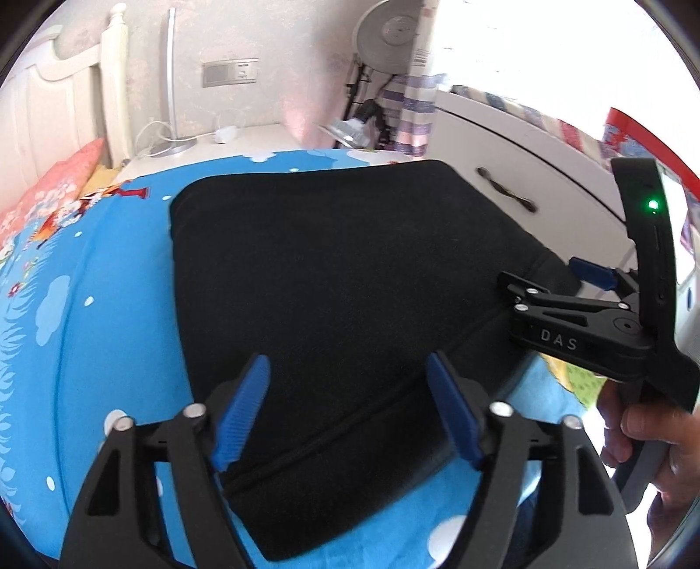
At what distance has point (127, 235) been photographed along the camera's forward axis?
9.42 inches

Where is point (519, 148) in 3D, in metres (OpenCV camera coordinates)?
(0.237, -0.194, 0.282)

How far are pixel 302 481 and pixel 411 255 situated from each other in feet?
0.472

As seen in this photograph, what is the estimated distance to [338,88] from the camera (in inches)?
28.05

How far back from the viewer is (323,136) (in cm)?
82.6

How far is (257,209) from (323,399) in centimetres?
14.1

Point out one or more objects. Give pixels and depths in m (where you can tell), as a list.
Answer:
- black pants (332, 272): 0.158 m
- blue cartoon bedsheet (88, 332)

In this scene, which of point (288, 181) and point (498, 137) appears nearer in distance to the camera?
point (288, 181)

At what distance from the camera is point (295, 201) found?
0.195m

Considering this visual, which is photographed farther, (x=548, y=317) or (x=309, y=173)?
(x=309, y=173)

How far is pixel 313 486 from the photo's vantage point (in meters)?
0.083

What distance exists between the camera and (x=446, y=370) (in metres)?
0.093

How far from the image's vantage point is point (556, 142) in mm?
223

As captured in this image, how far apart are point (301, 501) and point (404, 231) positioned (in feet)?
0.578

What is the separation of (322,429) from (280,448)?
0.019m

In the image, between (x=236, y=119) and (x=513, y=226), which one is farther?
(x=236, y=119)

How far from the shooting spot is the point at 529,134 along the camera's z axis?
0.256 m

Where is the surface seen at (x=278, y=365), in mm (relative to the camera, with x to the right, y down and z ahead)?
(-32, 35, 118)
